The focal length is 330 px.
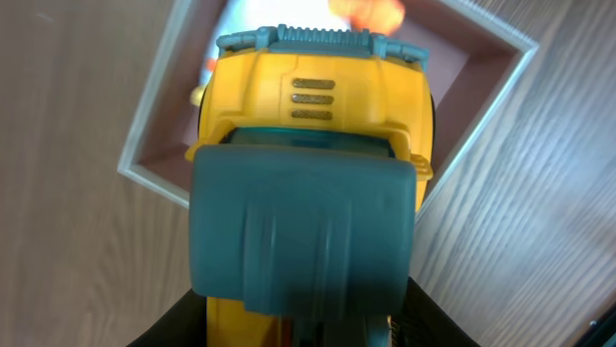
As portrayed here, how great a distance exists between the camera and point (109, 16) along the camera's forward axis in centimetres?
28.2

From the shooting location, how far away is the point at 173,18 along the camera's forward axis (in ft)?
0.631

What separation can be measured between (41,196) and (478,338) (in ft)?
1.599

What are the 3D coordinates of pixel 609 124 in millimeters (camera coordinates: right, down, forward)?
(253, -41, 267)

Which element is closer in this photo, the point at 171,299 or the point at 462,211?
the point at 462,211

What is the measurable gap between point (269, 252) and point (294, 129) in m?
0.026

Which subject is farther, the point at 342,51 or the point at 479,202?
the point at 479,202

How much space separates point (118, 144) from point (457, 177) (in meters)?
0.323

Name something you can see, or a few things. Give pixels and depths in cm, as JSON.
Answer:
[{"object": "container", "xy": [154, 132], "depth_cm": 23.9}]

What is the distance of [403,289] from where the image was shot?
0.063m

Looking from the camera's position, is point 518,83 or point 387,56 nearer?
point 387,56

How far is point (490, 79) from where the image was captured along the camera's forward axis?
203 millimetres

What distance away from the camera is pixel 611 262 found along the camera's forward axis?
30.2cm

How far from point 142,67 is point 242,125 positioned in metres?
0.271

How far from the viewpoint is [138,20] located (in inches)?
11.06

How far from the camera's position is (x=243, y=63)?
0.073 m

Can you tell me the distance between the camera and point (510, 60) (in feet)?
0.614

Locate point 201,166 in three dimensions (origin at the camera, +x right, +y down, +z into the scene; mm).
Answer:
(-20, -1, 61)
